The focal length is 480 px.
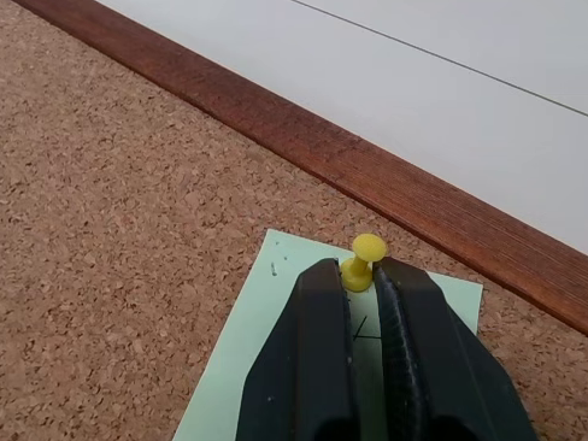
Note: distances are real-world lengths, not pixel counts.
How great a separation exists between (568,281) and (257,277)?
0.068m

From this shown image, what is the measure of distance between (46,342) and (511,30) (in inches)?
7.69

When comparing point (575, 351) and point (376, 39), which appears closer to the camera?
point (575, 351)

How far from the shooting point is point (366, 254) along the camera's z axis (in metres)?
0.094

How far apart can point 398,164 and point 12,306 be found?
3.77 inches

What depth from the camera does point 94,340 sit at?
0.097m

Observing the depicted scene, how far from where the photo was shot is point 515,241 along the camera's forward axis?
0.356ft

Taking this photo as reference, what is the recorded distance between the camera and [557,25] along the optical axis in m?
0.192

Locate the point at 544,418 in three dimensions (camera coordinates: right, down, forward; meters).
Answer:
(0.047, 0.037, 0.086)

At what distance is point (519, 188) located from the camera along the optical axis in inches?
5.49

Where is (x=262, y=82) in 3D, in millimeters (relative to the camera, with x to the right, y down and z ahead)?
(-11, -49, 172)

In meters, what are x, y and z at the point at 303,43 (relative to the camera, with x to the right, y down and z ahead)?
(0.004, -0.069, 0.187)

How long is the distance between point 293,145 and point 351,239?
0.109 feet

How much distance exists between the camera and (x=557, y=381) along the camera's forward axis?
0.090m

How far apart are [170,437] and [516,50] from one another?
0.180 meters

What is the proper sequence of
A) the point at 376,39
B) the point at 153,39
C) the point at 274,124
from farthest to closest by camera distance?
1. the point at 376,39
2. the point at 153,39
3. the point at 274,124

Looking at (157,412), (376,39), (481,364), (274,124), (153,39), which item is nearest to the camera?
(481,364)

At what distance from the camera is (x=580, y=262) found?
0.343ft

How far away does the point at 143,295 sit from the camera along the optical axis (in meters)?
0.103

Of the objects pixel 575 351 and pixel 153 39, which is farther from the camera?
pixel 153 39

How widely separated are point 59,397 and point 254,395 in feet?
0.152

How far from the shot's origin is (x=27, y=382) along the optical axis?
92mm

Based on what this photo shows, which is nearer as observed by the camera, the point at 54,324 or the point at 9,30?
the point at 54,324
